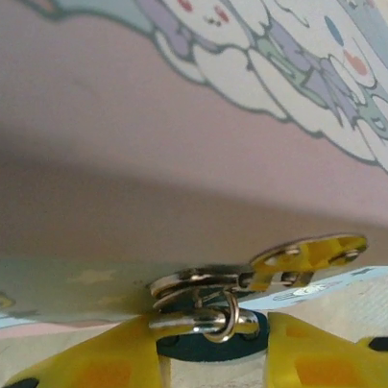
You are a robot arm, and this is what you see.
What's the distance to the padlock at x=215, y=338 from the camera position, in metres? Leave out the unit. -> 0.075
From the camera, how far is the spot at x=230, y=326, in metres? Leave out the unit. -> 0.075
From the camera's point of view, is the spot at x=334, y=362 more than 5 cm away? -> Yes
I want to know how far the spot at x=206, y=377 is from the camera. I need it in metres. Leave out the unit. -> 0.211
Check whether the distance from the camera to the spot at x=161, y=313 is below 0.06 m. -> No
